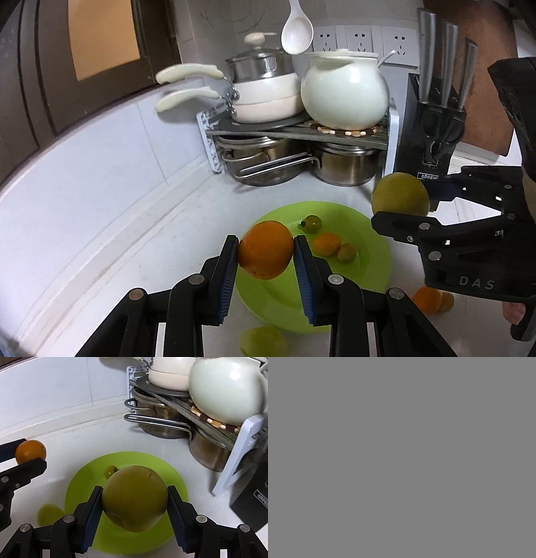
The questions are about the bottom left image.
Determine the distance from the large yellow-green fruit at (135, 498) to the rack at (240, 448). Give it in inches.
roughly 6.8 inches
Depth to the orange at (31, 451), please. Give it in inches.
roughly 4.9 inches
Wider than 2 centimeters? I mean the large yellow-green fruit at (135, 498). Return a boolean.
true
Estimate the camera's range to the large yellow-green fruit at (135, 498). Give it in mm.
roughly 92 millimeters
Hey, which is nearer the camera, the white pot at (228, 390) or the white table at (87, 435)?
the white pot
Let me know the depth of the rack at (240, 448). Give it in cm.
roughly 17.8 centimeters
